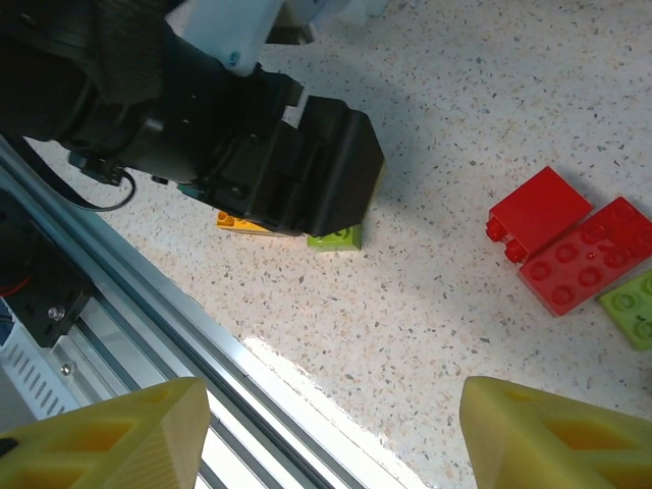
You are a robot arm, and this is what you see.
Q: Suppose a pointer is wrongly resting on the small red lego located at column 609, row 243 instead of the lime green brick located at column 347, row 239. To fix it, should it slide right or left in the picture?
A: left
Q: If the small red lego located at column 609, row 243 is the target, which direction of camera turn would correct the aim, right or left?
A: right
